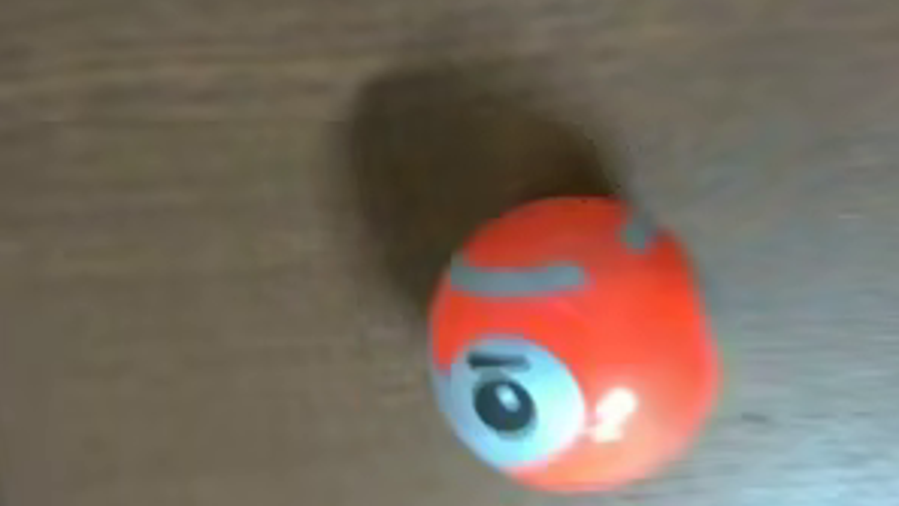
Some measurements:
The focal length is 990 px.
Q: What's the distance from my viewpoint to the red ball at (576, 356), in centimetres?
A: 18
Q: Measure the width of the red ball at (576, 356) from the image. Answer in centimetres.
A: 6
